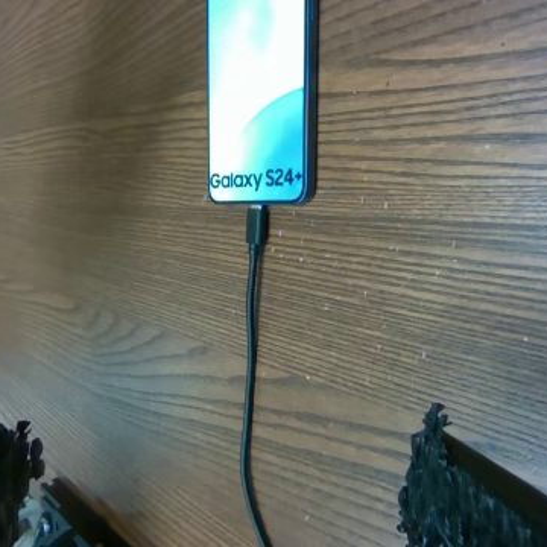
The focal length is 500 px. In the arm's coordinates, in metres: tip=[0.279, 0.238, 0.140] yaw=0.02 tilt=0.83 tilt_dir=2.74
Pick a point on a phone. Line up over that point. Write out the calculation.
Phone: at (260, 29)
Spot straight below the gripper: (487, 327)
Gap right in the image ≈ -0.118 m
Gap up in the image ≈ 0.143 m
Image right, in the arm's axes = (cos(yaw), sin(yaw)) = (cos(0.02), sin(0.02)) = (1.000, 0.020)
Image up, in the arm's axes = (-sin(yaw), cos(yaw)) = (-0.020, 1.000)
Move = gap right × image right + gap up × image up = -0.118 × (1.000, 0.020) + 0.143 × (-0.020, 1.000) = (-0.121, 0.141) m
New position = tip + move = (0.279, 0.238) + (-0.121, 0.141) = (0.158, 0.379) m
Length of the move = √((-0.121)² + 0.141²) = 0.186 m
Lined up to begin with (within 0.02 m)? 0.186 ≥ 0.02, so no
